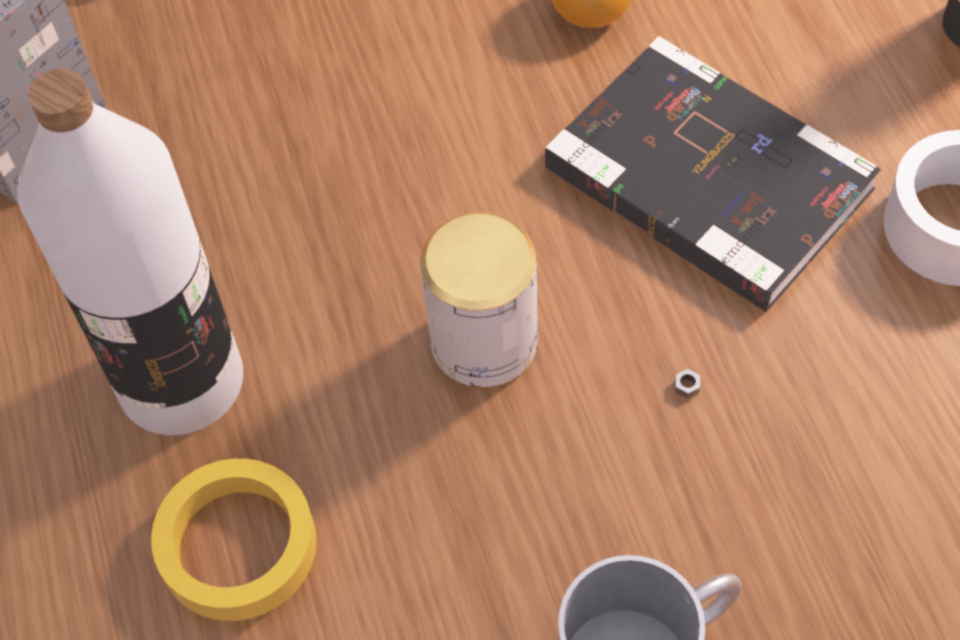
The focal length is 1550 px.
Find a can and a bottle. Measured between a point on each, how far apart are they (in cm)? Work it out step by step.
Can: at (480, 298), depth ~ 96.6 cm
Bottle: at (128, 259), depth ~ 87.0 cm
Offset across the image ~ 19.9 cm
Depth offset = 96.6 - 87.0 = 9.6 cm
Total distance = sqrt(offset across the image**2 + depth offset**2) = sqrt(19.9**2 + 9.6**2) = 22.1 cm
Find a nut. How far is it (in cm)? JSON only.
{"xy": [690, 377], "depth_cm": 105.1}
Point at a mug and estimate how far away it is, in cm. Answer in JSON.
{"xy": [641, 602], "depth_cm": 95.2}
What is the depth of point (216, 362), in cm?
100.9
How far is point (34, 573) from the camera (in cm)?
100.1
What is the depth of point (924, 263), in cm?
107.8
